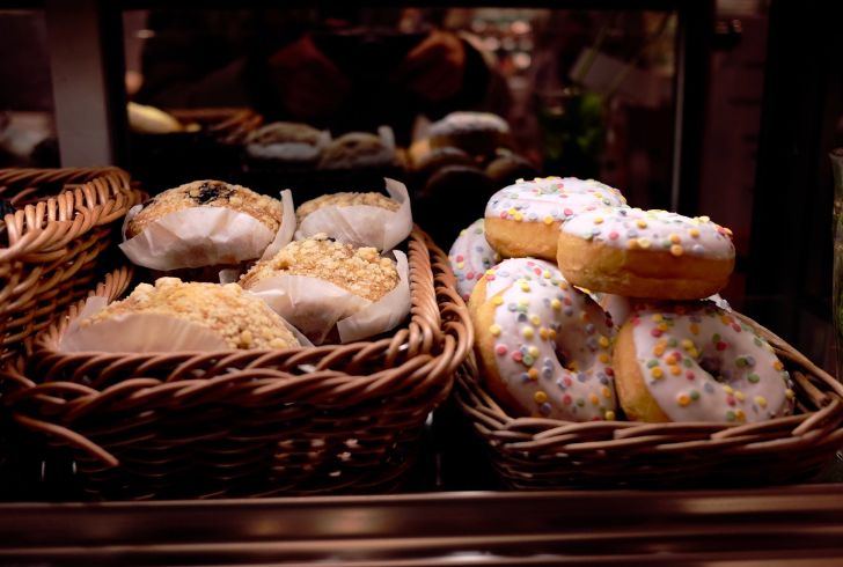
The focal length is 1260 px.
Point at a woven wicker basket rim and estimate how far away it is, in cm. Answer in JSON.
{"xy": [256, 368], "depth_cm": 53.9}
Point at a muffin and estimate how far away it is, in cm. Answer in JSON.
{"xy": [204, 313], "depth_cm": 58.1}
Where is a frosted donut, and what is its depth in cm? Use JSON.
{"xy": [696, 367], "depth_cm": 57.3}
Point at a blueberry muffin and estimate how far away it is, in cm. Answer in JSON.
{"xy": [209, 199], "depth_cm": 70.5}
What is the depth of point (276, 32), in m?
0.871
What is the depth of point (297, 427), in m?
0.547
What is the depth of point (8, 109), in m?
0.849
